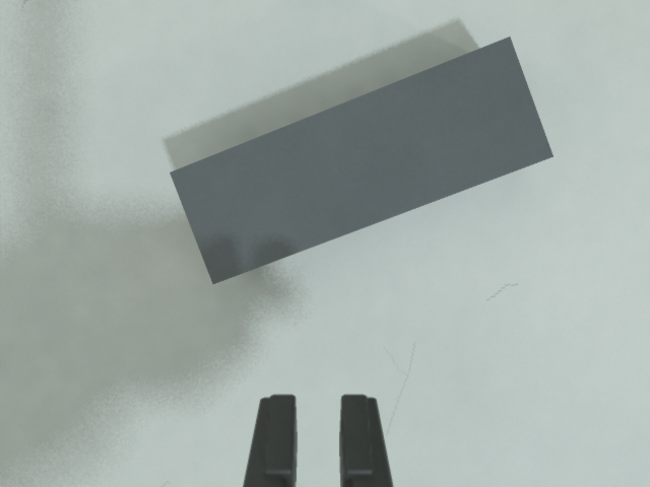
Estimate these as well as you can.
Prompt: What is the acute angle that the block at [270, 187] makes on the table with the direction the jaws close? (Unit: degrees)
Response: 21 degrees

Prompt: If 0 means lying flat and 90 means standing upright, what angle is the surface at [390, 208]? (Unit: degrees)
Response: 0 degrees

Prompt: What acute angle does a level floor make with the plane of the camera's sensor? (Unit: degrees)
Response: 6 degrees

